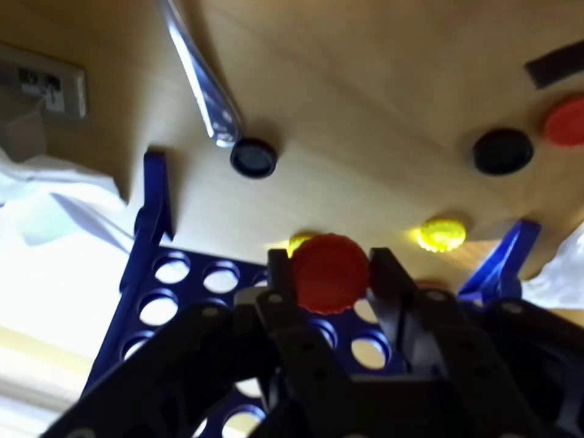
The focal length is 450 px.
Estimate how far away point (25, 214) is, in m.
0.395
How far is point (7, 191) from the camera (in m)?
0.360
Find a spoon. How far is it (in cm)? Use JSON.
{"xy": [210, 92], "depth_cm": 26.5}
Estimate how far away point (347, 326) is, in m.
0.275
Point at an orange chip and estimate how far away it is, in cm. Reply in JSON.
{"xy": [331, 274], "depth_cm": 16.9}
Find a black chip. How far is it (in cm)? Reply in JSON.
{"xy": [254, 158], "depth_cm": 29.7}
